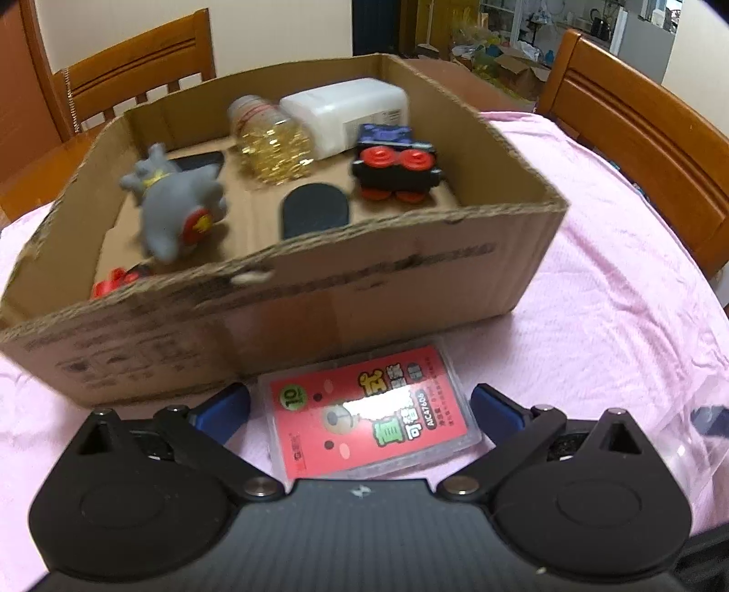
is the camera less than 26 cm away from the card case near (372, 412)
Yes

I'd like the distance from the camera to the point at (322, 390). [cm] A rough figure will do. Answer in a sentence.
Seen from the camera, the point at (322, 390) lies at a depth of 14 cm.

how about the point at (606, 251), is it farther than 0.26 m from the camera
No

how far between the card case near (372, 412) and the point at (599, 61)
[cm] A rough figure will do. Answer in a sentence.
Taking depth into account, the card case near (372, 412) and the point at (599, 61) are 54 cm apart.

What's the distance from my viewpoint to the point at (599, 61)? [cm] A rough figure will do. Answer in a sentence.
Relative to the camera, the point at (599, 61) sits at a depth of 29 cm.

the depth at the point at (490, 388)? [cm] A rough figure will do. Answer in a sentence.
In camera coordinates, the point at (490, 388) has a depth of 13 cm.

